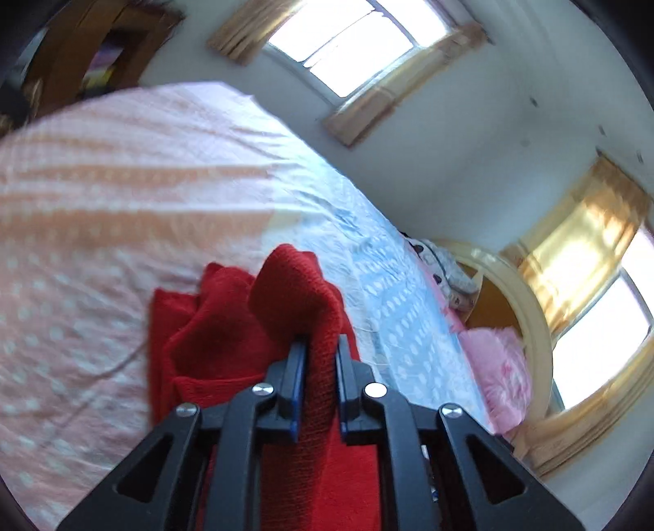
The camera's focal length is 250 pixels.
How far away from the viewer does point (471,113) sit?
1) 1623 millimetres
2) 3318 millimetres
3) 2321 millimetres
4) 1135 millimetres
1)
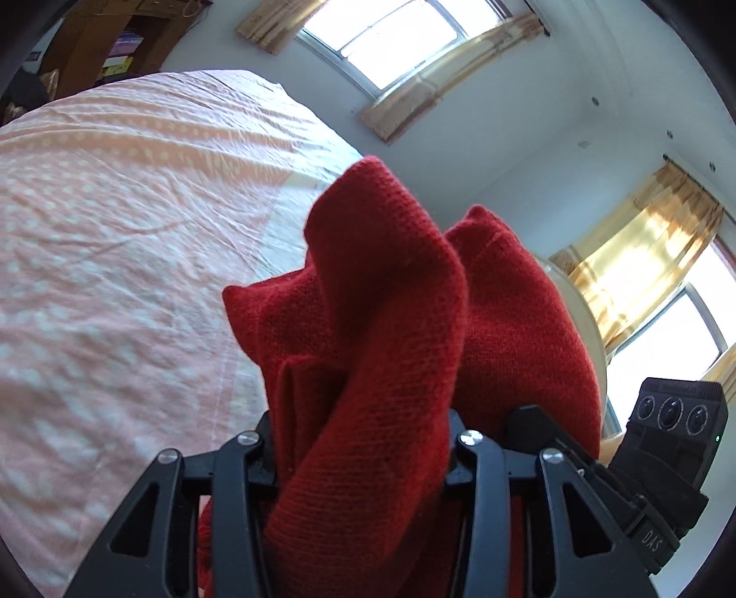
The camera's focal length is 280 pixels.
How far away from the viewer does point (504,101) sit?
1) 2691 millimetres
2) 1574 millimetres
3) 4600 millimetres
2)
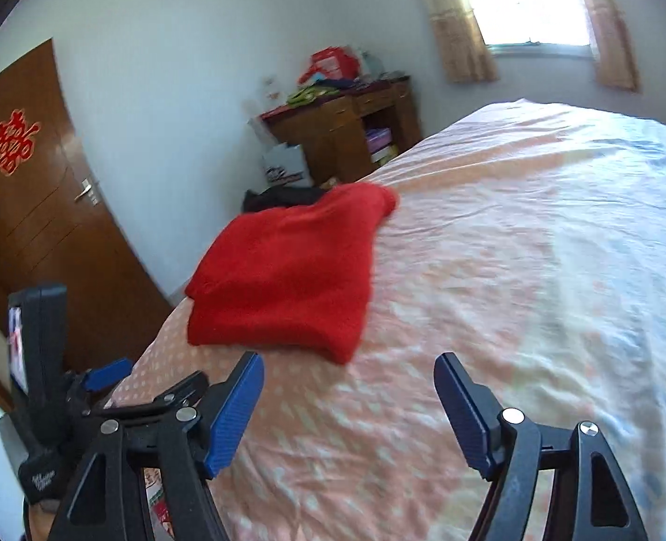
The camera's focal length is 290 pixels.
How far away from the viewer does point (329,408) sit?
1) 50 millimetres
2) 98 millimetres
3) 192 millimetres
3)
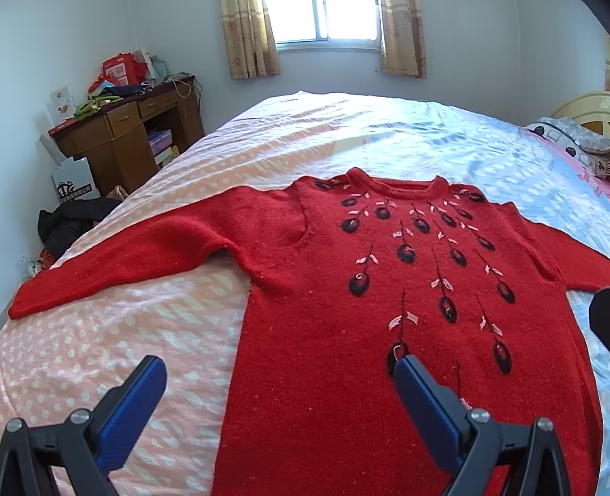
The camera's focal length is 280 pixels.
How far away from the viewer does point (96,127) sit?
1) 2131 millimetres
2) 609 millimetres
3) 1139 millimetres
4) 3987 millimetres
3)
